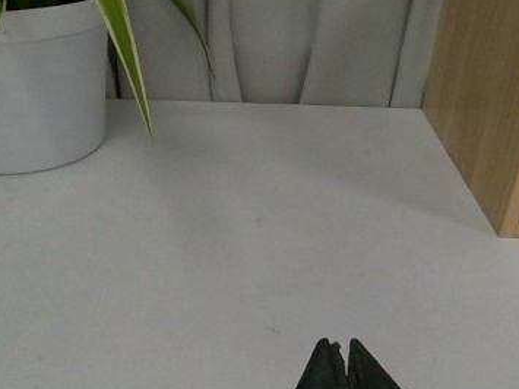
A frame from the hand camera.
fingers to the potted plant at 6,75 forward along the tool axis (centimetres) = 35.5
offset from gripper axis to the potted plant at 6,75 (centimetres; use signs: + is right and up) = [-20.7, -3.5]
